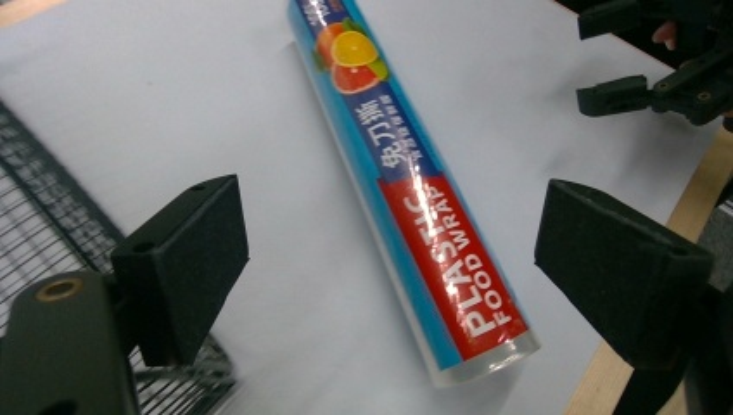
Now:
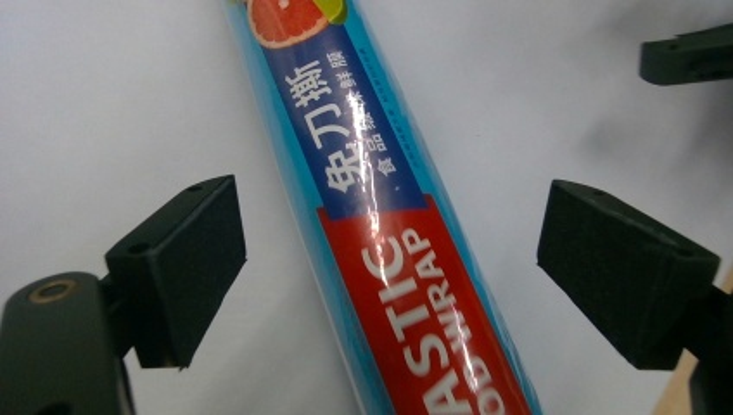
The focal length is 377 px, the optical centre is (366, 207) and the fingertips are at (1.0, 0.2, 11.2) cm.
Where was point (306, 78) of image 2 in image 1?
[369, 109]
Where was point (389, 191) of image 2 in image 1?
[419, 166]
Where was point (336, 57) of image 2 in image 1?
[385, 98]
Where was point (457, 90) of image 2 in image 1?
[458, 126]
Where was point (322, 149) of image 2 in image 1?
[379, 146]
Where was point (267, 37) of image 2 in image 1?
[344, 88]
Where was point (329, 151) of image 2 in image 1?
[383, 146]
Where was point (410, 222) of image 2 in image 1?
[431, 183]
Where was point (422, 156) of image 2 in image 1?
[437, 152]
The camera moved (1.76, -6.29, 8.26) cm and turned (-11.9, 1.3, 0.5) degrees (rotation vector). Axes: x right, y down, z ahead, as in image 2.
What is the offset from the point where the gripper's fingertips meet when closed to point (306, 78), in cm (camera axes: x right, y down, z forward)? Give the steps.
In image 1: (369, 109)
Lens distortion: small
Corrected for the turn = (369, 109) rotated by (11.9, -1.3, -0.5) degrees = (359, 19)
Shift in y = 19 - 78 = -59 px
Pixels from centre = 19 - 207 = -188 px
Depth = (focal length · move down - pixels from centre · move ahead) / shift = (377 · (-6.29) - (-188) · 8.26) / (-59) = (-2371.33 - (-1552.88)) / (-59) = -818.45 / (-59) = 13.9 cm
Right of the camera = (x - centre x) · depth / focal length = (306 - 366) · 13.9 / 377 = -2.2 cm
Down from the camera = (y - centre y) · depth / focal length = (78 - 207) · 13.9 / 377 = -4.8 cm
Offset = (right, down, depth) - fingertips = (-2.2, -4.8, 13.9) - (1.0, 0.2, 11.2) = (-3.2, -5.0, 2.7) cm
If I closed now, would that point be between the fingertips? no
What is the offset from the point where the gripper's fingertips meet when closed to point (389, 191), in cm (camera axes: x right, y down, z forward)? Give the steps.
In image 1: (419, 166)
Lens distortion: small
Corrected for the turn = (419, 166) rotated by (11.9, -1.3, -0.5) degrees = (412, 84)
Shift in y = 84 - 191 = -107 px
Pixels from centre = 84 - 207 = -123 px
Depth = (focal length · move down - pixels from centre · move ahead) / shift = (377 · (-6.29) - (-123) · 8.26) / (-107) = (-2371.33 - (-1015.98)) / (-107) = -1355.35 / (-107) = 12.7 cm
Right of the camera = (x - centre x) · depth / focal length = (389 - 366) · 12.7 / 377 = 0.8 cm
Down from the camera = (y - centre y) · depth / focal length = (191 - 207) · 12.7 / 377 = -0.5 cm
Offset = (right, down, depth) - fingertips = (0.8, -0.5, 12.7) - (1.0, 0.2, 11.2) = (-0.2, -0.7, 1.5) cm
If I closed now, would that point be between the fingertips? no
